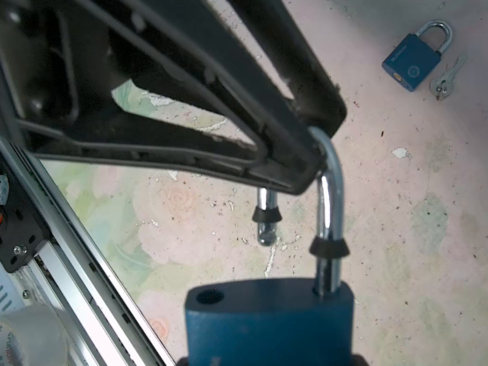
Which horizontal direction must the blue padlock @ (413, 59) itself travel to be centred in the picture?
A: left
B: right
A
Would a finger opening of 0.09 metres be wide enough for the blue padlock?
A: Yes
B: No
A
